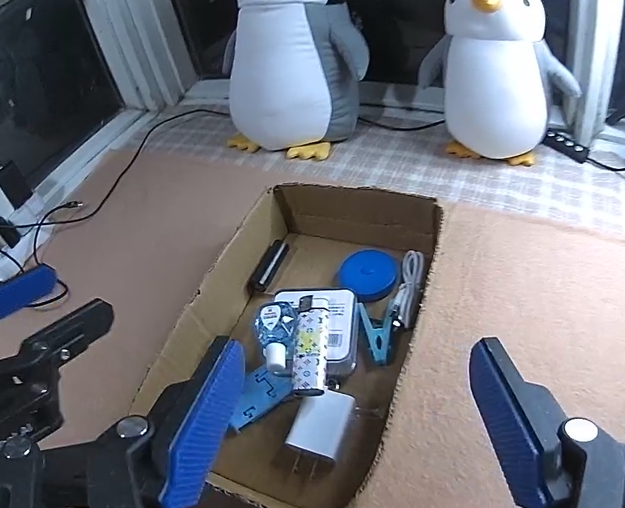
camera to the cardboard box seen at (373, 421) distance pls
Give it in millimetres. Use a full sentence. In this image, the depth of the cardboard box seen at (373, 421) is roughly 284 millimeters.
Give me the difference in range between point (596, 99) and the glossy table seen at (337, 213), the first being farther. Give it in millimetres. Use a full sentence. I don't see a glossy table.
